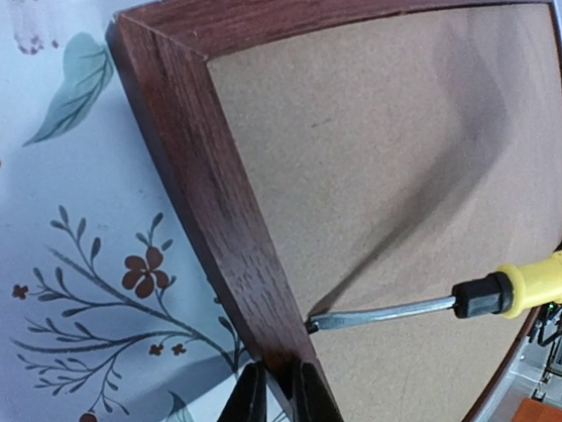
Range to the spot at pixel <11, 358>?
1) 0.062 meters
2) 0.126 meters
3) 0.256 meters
1
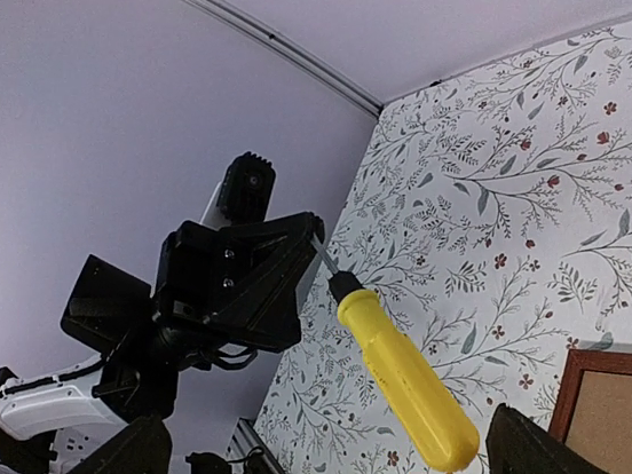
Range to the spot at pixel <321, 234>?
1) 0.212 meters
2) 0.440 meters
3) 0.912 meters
1
